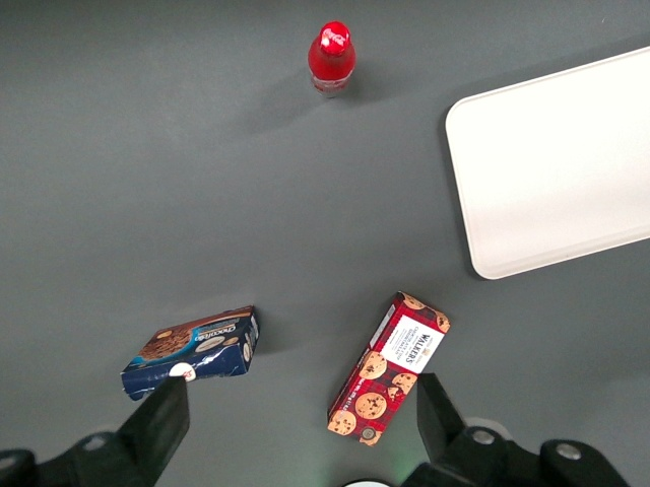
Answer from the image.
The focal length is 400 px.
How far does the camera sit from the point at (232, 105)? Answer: 53 cm
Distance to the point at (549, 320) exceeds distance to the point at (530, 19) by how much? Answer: 10 cm
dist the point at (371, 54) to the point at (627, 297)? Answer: 54 cm
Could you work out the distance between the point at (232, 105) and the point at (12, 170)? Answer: 32 cm
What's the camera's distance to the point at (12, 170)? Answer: 54 cm
